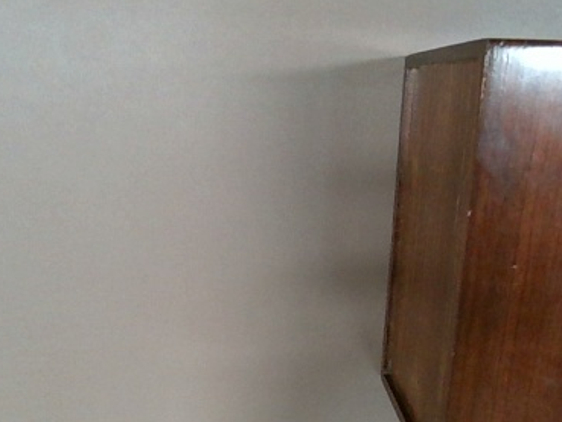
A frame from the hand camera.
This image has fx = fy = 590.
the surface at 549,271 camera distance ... 42.0 cm
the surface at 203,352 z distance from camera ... 64.7 cm
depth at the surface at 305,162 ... 61.2 cm
